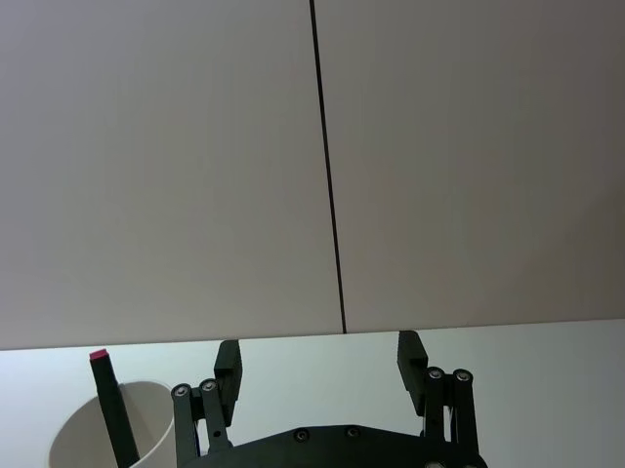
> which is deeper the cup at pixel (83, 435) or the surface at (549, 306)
The surface at (549, 306).
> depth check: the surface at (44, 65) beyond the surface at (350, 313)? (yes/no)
No.
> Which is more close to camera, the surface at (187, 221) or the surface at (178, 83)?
The surface at (178, 83).
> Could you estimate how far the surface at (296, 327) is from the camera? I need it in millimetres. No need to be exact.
~522 mm.
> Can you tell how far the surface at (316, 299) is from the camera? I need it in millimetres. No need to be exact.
~500 mm.
